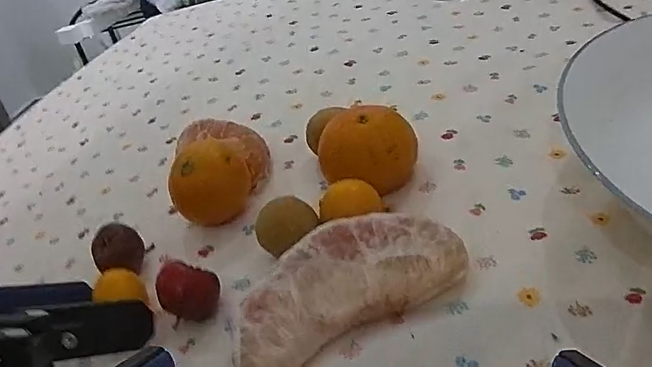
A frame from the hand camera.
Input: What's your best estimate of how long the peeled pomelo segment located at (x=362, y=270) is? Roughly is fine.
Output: 83 mm
